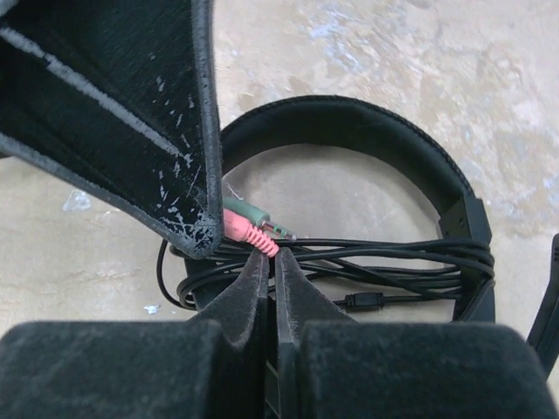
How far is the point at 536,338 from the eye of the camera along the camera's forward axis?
124 mm

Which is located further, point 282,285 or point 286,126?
point 286,126

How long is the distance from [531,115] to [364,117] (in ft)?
0.417

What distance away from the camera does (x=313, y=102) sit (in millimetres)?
211

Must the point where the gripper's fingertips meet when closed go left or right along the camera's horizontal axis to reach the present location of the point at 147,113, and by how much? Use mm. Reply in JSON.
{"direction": "left", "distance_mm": 32}

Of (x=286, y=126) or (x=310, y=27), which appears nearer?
(x=286, y=126)

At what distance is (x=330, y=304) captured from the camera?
90 mm

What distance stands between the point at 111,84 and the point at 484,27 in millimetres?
286

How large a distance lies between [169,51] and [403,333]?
3.40 inches

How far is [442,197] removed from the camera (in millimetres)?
211

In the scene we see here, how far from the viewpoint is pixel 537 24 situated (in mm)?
280

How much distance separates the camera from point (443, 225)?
210mm

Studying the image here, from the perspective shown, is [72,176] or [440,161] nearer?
[72,176]

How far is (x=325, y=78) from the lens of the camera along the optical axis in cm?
26.5

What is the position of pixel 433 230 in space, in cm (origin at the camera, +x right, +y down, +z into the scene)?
(9.1, 1.2, 22.5)

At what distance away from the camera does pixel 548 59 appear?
10.57 inches

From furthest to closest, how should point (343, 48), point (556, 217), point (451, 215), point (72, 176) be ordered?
point (343, 48) > point (556, 217) > point (451, 215) > point (72, 176)

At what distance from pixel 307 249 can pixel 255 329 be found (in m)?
0.132

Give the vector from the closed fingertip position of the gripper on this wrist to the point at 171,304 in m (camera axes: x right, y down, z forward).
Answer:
(-0.058, 0.036, 0.063)

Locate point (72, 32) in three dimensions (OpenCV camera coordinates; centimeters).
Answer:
(-4.7, -4.0, 8.6)

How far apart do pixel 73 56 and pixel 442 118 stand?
0.750 feet

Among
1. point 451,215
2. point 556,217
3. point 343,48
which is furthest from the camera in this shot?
point 343,48

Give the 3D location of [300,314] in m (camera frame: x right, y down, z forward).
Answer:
(0.005, 0.023, 0.082)

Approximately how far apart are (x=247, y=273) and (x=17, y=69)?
7.6cm

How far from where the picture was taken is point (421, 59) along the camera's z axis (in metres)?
0.269

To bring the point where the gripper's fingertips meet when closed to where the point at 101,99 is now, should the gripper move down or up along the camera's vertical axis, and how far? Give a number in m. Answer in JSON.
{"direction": "up", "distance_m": 0.045}

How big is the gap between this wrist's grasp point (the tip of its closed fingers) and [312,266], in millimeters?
62
